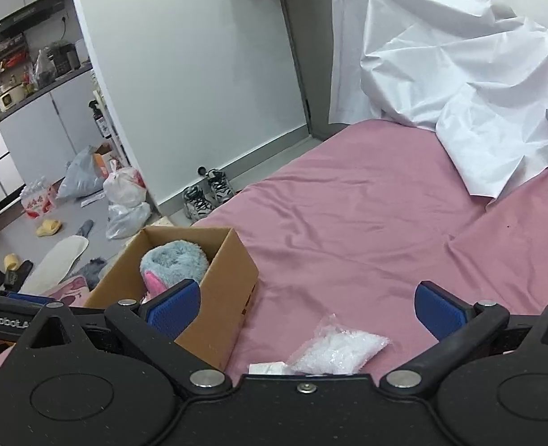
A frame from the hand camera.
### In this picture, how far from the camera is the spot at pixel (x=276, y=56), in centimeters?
Around 150.5 cm.

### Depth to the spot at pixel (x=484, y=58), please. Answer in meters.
Approximately 0.564 m.

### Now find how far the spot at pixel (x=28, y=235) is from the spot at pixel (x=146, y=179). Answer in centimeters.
Close to 117.9 cm.

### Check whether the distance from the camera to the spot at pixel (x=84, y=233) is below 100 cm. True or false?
False.

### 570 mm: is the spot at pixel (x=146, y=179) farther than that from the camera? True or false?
True.

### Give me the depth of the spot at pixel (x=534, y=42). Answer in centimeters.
44.0 cm or so.

